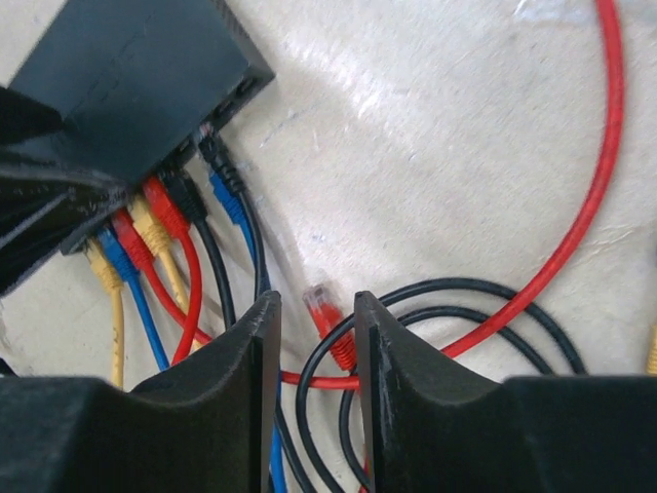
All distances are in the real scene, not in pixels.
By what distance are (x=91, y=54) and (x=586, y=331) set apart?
0.27 metres

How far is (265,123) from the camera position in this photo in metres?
0.22

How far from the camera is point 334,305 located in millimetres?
220

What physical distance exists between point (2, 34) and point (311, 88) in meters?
0.22

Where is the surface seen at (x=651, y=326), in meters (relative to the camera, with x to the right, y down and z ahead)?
(0.127, 0.031, 0.175)

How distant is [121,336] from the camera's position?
0.842 feet

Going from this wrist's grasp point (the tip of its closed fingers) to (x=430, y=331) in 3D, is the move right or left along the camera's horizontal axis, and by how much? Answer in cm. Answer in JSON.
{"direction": "right", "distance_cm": 5.1}

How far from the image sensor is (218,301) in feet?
0.81

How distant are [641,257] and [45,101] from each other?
0.30m

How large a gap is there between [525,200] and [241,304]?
0.491 ft

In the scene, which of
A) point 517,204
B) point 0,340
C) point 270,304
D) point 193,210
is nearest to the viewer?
point 270,304

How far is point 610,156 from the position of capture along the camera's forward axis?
0.553ft

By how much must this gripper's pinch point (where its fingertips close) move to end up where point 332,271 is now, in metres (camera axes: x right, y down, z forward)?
(0.006, -0.016, 0.073)

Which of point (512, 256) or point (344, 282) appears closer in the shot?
point (512, 256)

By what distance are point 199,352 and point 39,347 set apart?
286 millimetres

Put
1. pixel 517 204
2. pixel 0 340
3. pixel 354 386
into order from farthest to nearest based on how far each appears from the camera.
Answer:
pixel 0 340, pixel 354 386, pixel 517 204

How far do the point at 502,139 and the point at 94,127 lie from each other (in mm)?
202

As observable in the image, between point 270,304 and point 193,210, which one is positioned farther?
point 193,210

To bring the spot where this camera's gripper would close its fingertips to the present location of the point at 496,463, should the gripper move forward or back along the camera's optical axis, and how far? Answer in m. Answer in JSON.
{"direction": "back", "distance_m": 0.110}

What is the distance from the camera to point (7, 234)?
0.17m

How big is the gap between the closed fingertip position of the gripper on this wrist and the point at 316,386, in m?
0.08

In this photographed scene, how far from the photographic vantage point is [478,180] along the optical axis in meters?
0.19

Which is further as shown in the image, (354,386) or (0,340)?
(0,340)

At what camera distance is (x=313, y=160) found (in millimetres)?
217

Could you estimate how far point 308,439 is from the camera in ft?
0.71

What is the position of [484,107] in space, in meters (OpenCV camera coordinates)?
(0.065, -0.058, 0.187)

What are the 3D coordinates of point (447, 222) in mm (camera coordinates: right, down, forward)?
(52, -11, 198)
